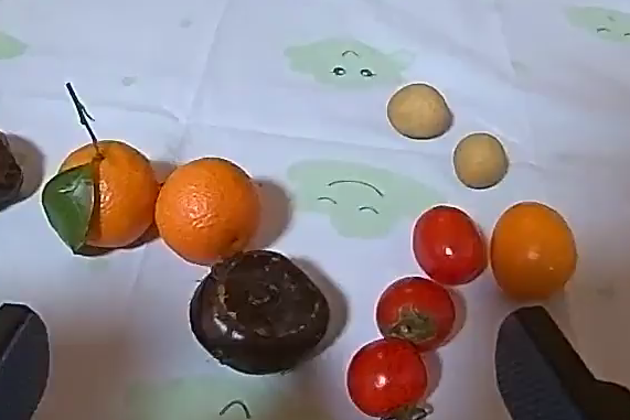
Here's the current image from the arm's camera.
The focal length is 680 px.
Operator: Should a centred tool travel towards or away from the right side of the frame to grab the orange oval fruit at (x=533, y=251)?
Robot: towards
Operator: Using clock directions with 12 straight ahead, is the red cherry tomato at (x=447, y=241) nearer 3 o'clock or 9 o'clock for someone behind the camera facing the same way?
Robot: 3 o'clock
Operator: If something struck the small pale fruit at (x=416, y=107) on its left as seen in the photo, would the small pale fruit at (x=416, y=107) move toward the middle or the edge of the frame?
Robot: the edge
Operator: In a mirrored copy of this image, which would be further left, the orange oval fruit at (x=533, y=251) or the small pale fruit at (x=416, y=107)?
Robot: the orange oval fruit
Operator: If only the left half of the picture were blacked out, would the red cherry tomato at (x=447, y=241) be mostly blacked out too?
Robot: no
